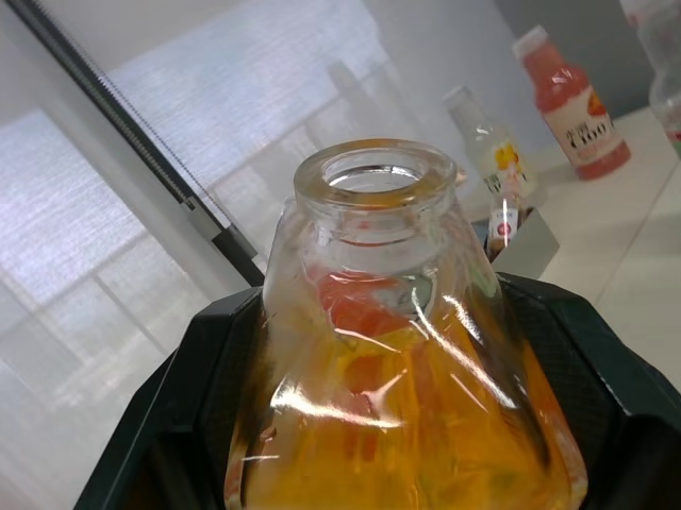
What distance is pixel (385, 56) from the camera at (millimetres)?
Around 915 millimetres.
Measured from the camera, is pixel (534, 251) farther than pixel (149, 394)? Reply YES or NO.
YES
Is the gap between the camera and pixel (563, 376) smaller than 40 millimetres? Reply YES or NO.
NO
